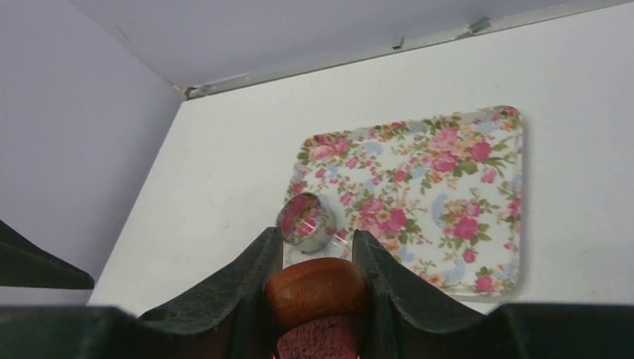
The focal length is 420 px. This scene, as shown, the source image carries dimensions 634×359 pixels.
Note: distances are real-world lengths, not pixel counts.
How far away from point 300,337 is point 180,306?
3.5cm

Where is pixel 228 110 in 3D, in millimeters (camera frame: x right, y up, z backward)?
(-168, 131, -792)

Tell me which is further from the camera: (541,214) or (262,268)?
(541,214)

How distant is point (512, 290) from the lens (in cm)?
36.7

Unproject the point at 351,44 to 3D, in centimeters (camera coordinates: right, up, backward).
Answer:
(5.6, 22.0, -68.0)

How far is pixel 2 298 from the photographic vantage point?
666mm

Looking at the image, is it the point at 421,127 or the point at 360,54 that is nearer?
the point at 421,127

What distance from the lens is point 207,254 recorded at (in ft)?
2.043

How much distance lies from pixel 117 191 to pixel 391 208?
607 mm

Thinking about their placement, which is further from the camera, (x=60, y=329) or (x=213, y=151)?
(x=213, y=151)

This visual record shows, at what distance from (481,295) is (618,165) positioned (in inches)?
6.81

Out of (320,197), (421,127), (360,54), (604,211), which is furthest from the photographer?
(360,54)

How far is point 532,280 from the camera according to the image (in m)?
0.363

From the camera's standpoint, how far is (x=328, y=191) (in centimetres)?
54.5

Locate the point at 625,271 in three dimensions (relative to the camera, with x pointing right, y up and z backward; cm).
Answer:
(25.1, -7.5, -32.7)

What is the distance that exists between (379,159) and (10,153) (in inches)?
24.10

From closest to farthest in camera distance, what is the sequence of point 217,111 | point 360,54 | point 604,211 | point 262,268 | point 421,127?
point 262,268 < point 604,211 < point 421,127 < point 360,54 < point 217,111

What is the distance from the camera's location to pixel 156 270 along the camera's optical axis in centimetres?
67.1

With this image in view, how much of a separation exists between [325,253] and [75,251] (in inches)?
21.02

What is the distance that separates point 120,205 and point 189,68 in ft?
1.040

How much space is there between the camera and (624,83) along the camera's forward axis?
1.327 ft

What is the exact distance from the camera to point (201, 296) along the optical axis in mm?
85

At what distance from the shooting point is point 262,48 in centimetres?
75.3
